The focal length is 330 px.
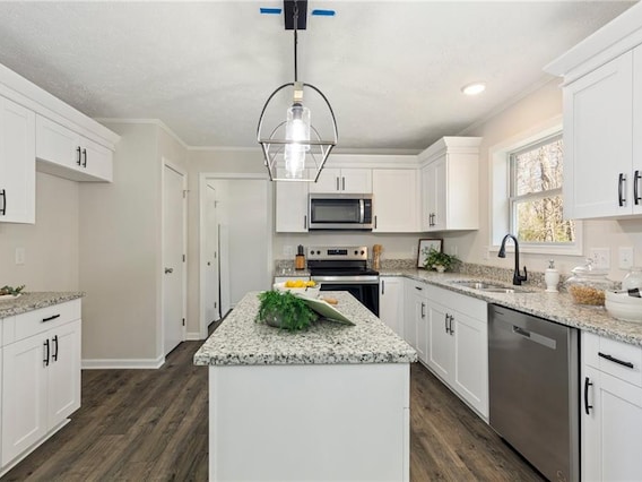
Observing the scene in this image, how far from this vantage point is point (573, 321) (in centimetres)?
156

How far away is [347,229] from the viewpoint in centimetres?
396

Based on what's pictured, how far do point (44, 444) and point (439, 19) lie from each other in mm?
3401

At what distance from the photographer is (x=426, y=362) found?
10.8 ft

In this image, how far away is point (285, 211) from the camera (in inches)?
156

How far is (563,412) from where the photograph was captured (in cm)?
163

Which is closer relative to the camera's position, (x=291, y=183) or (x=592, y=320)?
(x=592, y=320)

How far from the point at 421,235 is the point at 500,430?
2635 millimetres

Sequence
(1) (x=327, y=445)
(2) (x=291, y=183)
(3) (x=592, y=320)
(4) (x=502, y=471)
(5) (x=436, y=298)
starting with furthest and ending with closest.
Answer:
(2) (x=291, y=183) → (5) (x=436, y=298) → (4) (x=502, y=471) → (3) (x=592, y=320) → (1) (x=327, y=445)

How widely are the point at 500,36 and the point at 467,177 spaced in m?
1.62

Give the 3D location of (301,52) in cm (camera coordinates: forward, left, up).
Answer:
(207, 13, 117)

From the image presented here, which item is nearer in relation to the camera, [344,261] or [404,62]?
[404,62]

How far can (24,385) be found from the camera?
70.3 inches

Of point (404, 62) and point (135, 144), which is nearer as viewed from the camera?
point (404, 62)

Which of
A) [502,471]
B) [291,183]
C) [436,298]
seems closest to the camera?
[502,471]

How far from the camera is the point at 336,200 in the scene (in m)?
3.96

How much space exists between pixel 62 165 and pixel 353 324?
254cm

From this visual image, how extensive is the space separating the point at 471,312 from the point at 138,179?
3.20m

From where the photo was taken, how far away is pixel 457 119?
3358 mm

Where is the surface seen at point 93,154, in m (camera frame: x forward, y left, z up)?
(2.86, 2.02, 0.76)

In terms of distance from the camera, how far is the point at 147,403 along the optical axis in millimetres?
2554

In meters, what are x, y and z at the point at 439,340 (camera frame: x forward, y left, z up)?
(2.98, -1.03, -0.87)

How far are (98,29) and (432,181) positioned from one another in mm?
3216
